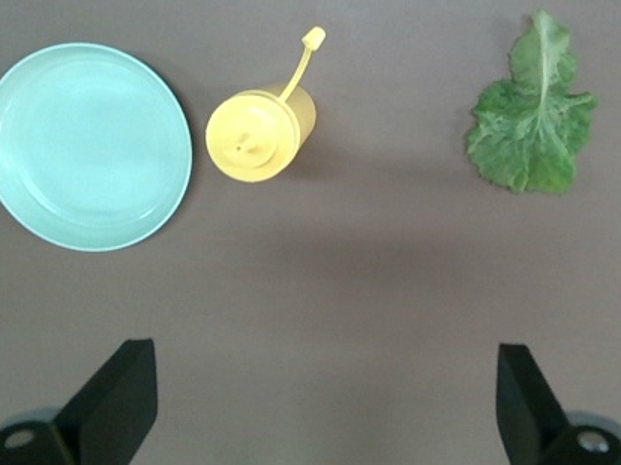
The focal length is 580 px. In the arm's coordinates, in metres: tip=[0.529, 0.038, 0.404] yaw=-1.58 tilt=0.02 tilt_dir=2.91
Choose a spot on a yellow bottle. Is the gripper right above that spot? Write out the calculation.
Yellow bottle: pixel (255, 132)
Going straight down, the gripper lands at: (357, 153)
Error right in the image ≈ -0.065 m
Error up in the image ≈ 0.039 m
Image right, in the arm's axes = (cos(yaw), sin(yaw)) = (cos(-1.58), sin(-1.58)) = (-0.009, -1.000)
Image up, in the arm's axes = (-sin(yaw), cos(yaw)) = (1.000, -0.009)
Move = error right · image right + error up · image up = -0.065 · (-0.009, -1.000) + 0.039 · (1.000, -0.009) = (0.040, 0.065) m
New position = tip + move = (0.529, 0.038) + (0.040, 0.065) = (0.569, 0.103) m
Length of the move = √(0.040² + 0.065²) = 0.076 m
Lined up (within 0.02 m)? 0.076 ≥ 0.02, so no
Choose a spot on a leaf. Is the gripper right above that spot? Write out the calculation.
Leaf: pixel (528, 132)
Going straight down, the gripper lands at: (357, 153)
Error right in the image ≈ 0.163 m
Error up in the image ≈ 0.019 m
Image right, in the arm's axes = (cos(yaw), sin(yaw)) = (cos(-1.58), sin(-1.58)) = (-0.009, -1.000)
Image up, in the arm's axes = (-sin(yaw), cos(yaw)) = (1.000, -0.009)
Move = error right · image right + error up · image up = 0.163 · (-0.009, -1.000) + 0.019 · (1.000, -0.009) = (0.018, -0.163) m
New position = tip + move = (0.529, 0.038) + (0.018, -0.163) = (0.547, -0.125) m
Length of the move = √(0.018² + (-0.163)²) = 0.164 m
Lined up (within 0.02 m)? 0.164 ≥ 0.02, so no
